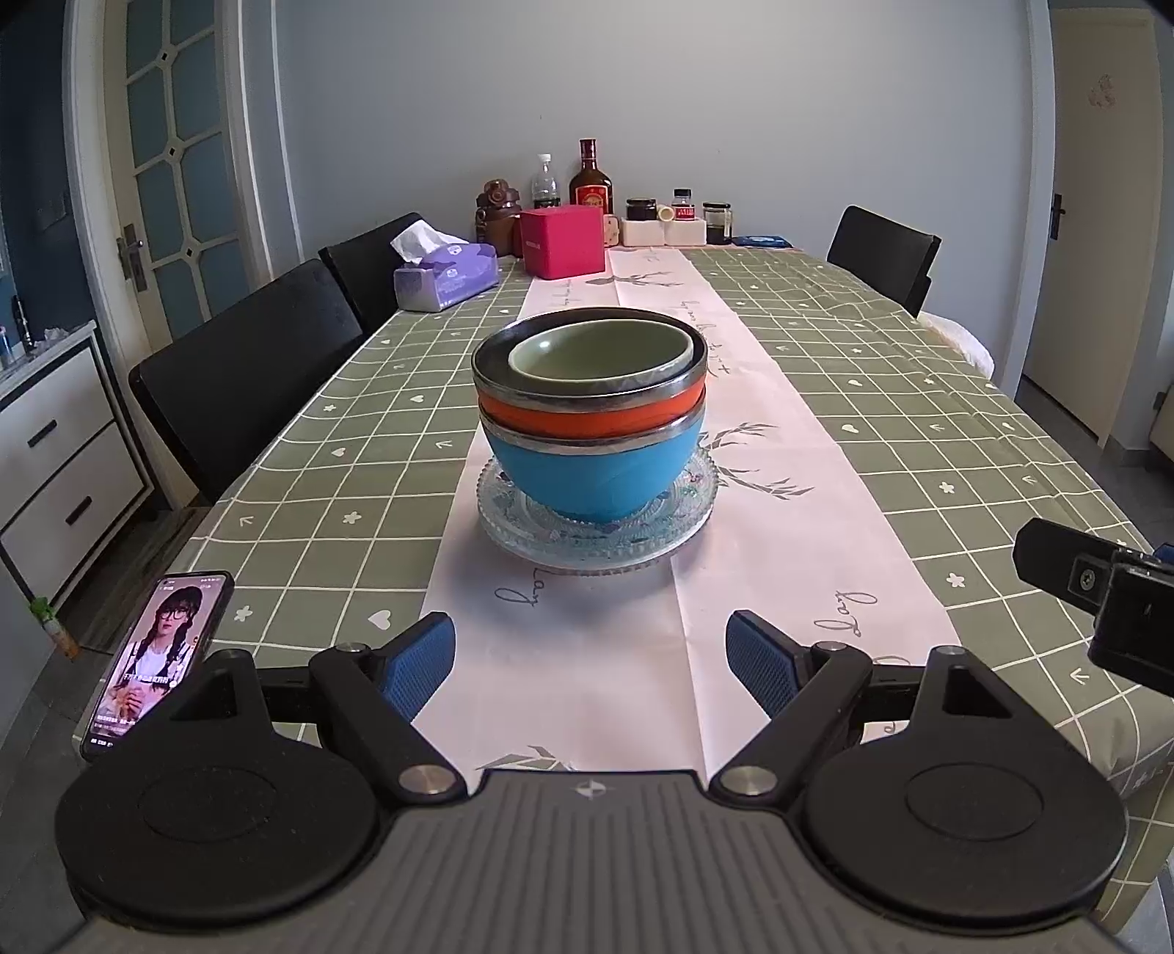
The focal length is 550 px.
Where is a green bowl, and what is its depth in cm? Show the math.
Location: (605, 356)
Edge pixels: (511, 368), (693, 344)
Apparent span = sqrt((693 - 511)**2 + (368 - 344)**2) = 184 px
Physical span ~ 9.8 cm
Distance from the camera = focal length * physical span / apparent span = 550 * 9.8 / 184 = 29.3 cm
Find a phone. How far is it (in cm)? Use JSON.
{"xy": [173, 630], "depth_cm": 27.1}
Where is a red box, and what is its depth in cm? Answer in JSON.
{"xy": [560, 240], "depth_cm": 87.3}
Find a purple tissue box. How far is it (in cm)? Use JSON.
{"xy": [450, 273], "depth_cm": 78.2}
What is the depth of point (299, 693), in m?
0.09
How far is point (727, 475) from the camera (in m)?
0.39
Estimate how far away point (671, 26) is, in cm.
91.0
